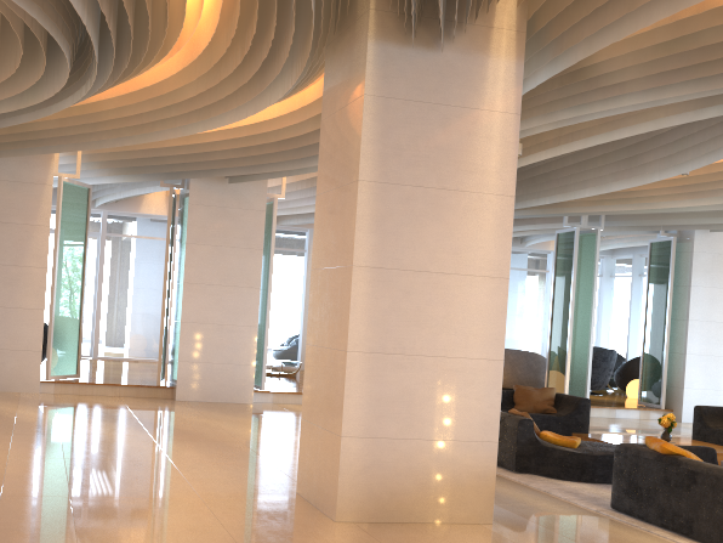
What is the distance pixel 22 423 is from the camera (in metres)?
12.5

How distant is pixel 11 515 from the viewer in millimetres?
7220

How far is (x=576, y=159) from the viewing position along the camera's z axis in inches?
587

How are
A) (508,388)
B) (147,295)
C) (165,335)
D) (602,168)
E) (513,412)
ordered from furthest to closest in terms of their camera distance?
(147,295)
(508,388)
(165,335)
(602,168)
(513,412)

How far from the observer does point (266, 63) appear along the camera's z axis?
1019 centimetres

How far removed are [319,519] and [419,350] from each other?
56.9 inches

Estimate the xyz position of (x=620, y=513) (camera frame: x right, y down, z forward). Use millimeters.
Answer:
(2173, 2026, 8958)

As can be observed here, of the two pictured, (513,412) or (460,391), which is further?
(513,412)

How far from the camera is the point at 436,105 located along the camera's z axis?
8076 mm

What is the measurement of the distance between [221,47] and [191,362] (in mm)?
7887

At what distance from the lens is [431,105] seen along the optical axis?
8.06 m

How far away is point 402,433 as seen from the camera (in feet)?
26.1

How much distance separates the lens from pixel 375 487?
787cm

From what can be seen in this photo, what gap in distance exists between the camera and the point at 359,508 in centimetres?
783

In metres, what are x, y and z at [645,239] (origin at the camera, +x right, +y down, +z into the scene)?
(6.12, -0.67, 23.29)

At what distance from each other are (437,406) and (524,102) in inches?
156

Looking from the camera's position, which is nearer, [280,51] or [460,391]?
[460,391]

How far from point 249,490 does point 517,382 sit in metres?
13.5

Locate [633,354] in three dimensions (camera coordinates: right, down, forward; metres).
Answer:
(6.64, 2.02, 26.22)

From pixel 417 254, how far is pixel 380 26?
66.4 inches

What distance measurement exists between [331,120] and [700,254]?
41.9ft

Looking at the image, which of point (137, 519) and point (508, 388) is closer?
point (137, 519)

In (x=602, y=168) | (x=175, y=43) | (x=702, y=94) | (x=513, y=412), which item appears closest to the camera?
(x=702, y=94)
